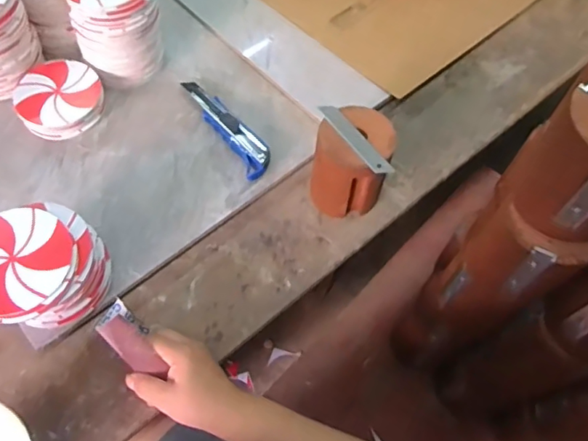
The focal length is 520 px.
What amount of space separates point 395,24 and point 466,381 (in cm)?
47.8

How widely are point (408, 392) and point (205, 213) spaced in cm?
38.4

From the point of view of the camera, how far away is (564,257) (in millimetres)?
412

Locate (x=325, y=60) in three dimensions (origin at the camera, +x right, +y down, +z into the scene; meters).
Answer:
(0.040, -0.211, 0.698)

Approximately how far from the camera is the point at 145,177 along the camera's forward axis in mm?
593

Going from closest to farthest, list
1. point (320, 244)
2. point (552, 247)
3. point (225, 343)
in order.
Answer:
point (552, 247) → point (225, 343) → point (320, 244)

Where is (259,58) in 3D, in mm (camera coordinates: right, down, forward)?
(-47, -213, 691)

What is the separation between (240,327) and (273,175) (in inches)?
7.11

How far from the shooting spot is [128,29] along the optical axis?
0.578 metres

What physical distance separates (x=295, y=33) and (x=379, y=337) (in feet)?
1.451

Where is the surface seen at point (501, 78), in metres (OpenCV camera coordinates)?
(0.270, -0.186, 0.713)

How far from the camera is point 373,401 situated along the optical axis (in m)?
0.724

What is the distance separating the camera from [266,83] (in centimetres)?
67.4

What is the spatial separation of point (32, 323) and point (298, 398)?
1.233ft

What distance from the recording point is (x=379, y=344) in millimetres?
759

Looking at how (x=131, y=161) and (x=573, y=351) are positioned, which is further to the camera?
(x=131, y=161)

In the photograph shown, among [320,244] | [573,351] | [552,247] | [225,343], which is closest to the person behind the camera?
[552,247]

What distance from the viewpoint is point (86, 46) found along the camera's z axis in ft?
1.979

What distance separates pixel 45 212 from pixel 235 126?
24.3 cm

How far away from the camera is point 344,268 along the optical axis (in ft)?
4.144

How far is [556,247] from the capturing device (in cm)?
41.5

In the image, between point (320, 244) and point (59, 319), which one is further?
point (320, 244)

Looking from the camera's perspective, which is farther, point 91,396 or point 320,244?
point 320,244
